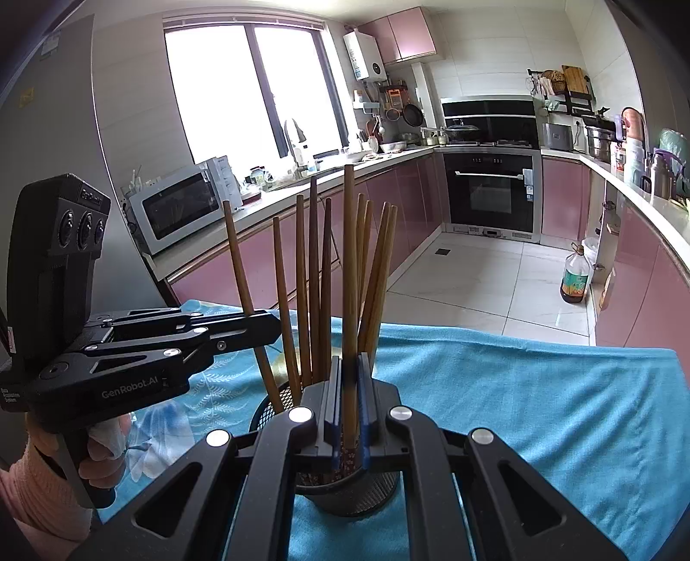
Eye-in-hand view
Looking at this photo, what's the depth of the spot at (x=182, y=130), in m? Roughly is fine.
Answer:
The spot at (x=182, y=130) sits about 0.99 m away.
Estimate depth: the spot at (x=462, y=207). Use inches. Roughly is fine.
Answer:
It's 81 in away.
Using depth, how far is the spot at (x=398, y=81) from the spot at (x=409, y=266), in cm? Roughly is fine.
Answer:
Straight line: 202 cm.
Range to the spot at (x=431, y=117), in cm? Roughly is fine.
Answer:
The spot at (x=431, y=117) sits about 208 cm away.
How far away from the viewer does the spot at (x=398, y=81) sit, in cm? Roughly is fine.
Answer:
Maybe 203 cm.
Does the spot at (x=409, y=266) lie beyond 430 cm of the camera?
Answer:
no
